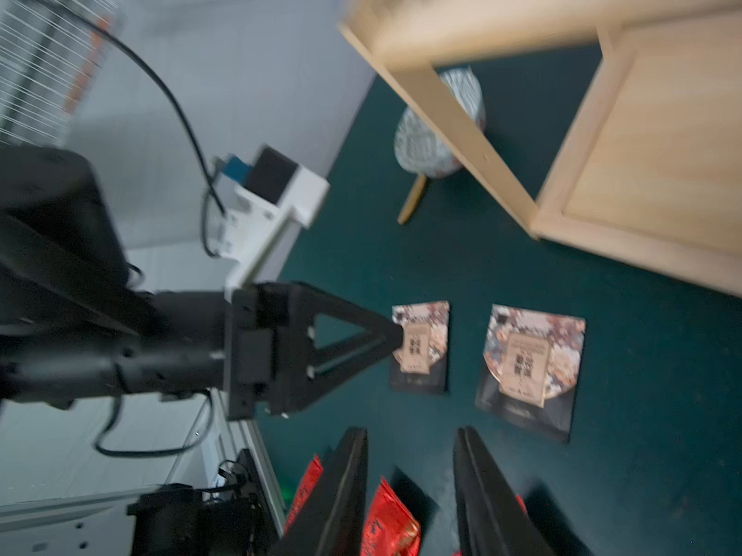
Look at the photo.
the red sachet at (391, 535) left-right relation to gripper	Left.
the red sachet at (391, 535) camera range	29 centimetres.
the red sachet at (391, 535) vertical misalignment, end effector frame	Down 25 centimetres.
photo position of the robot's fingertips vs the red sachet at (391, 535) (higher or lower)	Higher.
